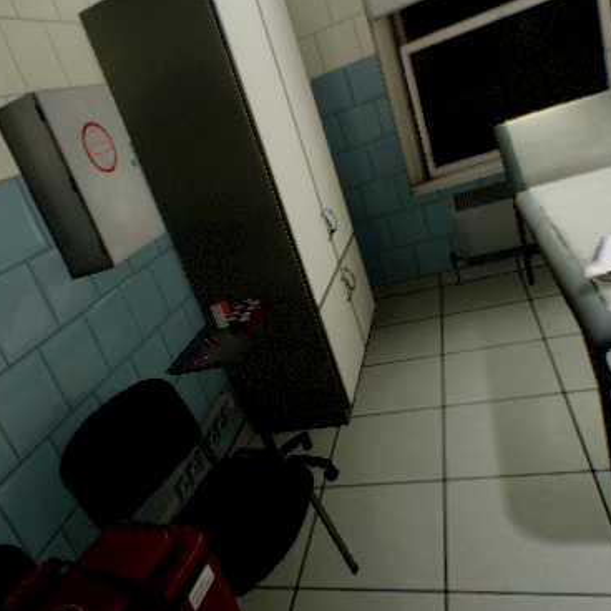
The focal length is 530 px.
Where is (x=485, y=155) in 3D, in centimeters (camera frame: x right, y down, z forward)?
(114, -97, 361)

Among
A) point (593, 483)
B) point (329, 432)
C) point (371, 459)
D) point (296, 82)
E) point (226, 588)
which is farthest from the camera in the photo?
point (296, 82)

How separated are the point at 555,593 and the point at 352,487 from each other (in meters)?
0.83

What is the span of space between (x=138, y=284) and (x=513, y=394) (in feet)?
5.71

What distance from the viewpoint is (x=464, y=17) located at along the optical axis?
338cm

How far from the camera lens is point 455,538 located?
1.87 m

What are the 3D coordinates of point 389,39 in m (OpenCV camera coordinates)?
(0.49, -1.64, 3.37)

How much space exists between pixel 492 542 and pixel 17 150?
2.01 m

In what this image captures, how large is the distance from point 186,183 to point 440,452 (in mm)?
1581

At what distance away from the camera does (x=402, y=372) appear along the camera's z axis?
2.98m

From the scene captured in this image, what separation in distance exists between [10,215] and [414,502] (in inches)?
69.4

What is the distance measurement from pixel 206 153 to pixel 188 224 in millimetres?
337

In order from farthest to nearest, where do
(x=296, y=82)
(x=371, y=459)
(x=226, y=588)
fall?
(x=296, y=82), (x=371, y=459), (x=226, y=588)

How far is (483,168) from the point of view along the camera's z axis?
350 centimetres

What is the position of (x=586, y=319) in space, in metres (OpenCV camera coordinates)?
(0.76, 0.04, 1.56)

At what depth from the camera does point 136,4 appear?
6.66 ft

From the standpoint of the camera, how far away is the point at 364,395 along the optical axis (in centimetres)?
287

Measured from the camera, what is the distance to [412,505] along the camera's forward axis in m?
2.06

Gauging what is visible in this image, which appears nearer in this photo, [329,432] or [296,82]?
[329,432]

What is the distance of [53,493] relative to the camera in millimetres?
1536

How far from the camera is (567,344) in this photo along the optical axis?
2.77 meters

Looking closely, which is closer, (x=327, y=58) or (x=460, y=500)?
(x=460, y=500)
